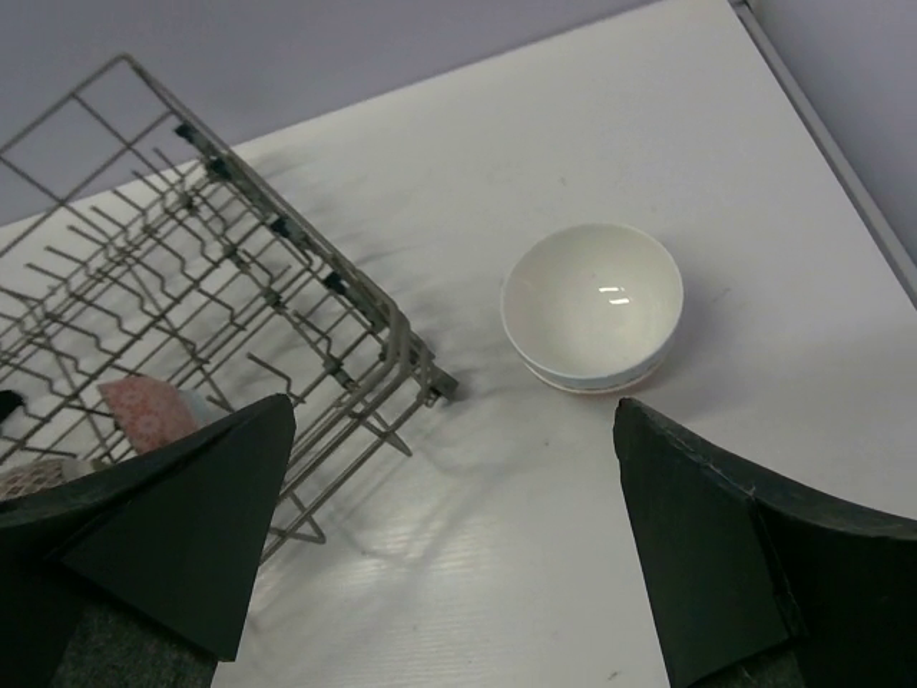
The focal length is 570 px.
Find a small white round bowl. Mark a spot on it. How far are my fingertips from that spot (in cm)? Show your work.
Where the fingertips would meet: pixel (450, 411), depth ≈ 14.9 cm
Small white round bowl: pixel (593, 297), depth ≈ 44.4 cm
Ahead = object depth − fingertip depth = 44.4 − 14.9 = 29.5 cm
Right of the fingertips ≈ 10.2 cm
Down from the fingertips ≈ -5.3 cm
Straight-line distance = √(ahead² + right² + down²) = √(29.5² + 10.2² + (-5.3)²) = 31.7 cm
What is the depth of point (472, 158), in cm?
57.2
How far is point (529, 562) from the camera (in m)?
0.40
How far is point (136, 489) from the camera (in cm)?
8.4
